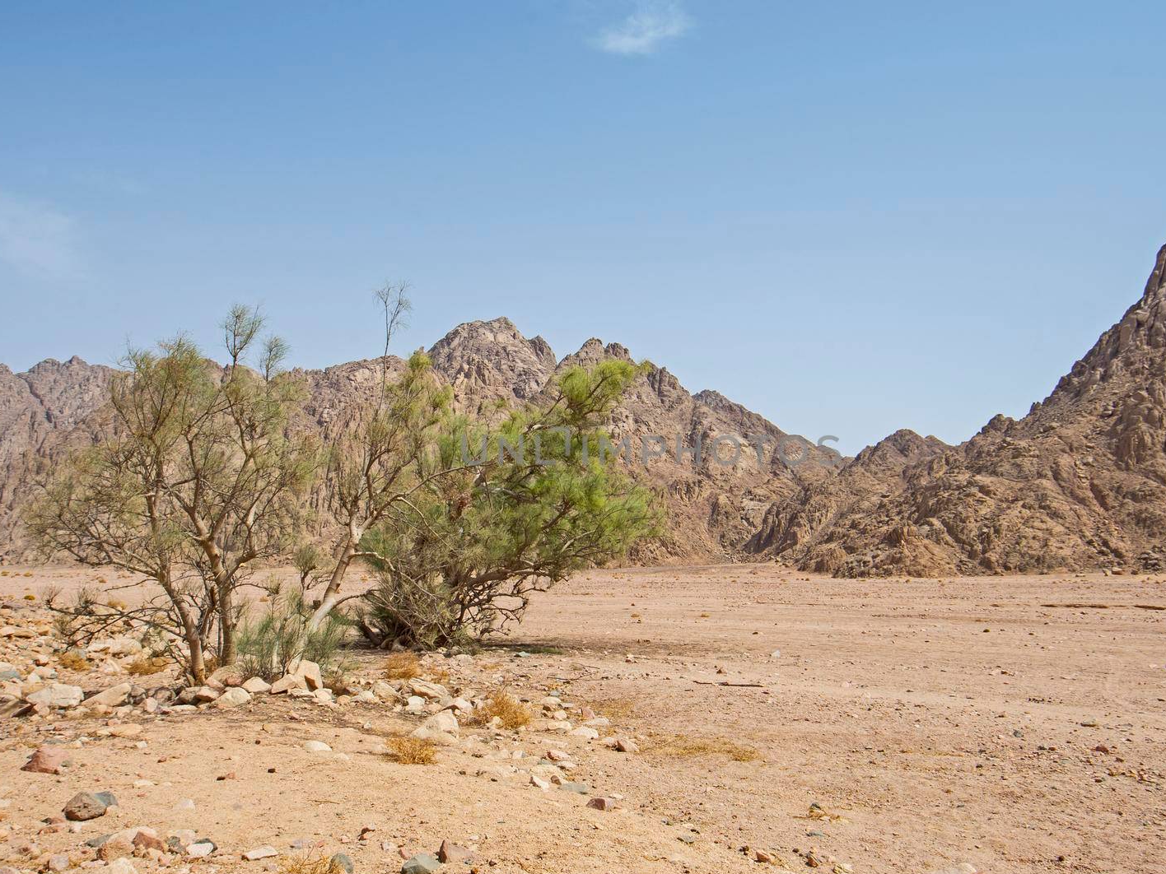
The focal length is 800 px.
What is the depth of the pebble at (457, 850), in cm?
498.8
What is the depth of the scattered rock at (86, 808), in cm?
525.0
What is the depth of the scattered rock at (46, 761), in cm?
616.4
